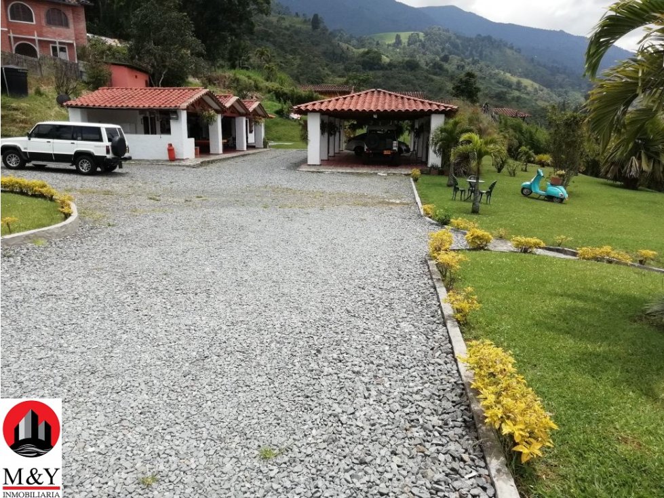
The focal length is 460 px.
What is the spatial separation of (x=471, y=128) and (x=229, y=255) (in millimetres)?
14168

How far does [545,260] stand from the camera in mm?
7840

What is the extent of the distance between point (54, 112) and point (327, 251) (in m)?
23.3

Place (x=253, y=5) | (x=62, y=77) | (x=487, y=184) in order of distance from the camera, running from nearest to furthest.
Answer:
(x=487, y=184) → (x=62, y=77) → (x=253, y=5)

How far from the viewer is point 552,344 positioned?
451 centimetres

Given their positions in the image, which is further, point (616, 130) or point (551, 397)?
point (616, 130)

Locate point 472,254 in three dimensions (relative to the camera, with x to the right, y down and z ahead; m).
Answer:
(2.47, 0.10, 8.06)

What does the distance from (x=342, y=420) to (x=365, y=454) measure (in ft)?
1.28

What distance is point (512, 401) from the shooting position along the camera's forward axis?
3064 mm

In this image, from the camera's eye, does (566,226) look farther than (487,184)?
No

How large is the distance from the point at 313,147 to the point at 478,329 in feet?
61.2

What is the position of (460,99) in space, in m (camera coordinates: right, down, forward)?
(11.89, -13.87, 42.56)

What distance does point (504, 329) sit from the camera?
4.84 meters

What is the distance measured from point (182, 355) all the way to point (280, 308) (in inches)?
57.6

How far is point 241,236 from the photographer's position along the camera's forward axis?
912 centimetres

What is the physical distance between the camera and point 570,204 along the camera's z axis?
51.0ft

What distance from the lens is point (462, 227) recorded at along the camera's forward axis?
954cm

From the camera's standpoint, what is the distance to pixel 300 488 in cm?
282

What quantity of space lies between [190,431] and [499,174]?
23.0 metres

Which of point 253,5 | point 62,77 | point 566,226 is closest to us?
point 566,226

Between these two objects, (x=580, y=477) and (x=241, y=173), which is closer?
(x=580, y=477)

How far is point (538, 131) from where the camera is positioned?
36.7 metres

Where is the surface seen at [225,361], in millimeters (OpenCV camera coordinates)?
(-1000, 1054, 4309)
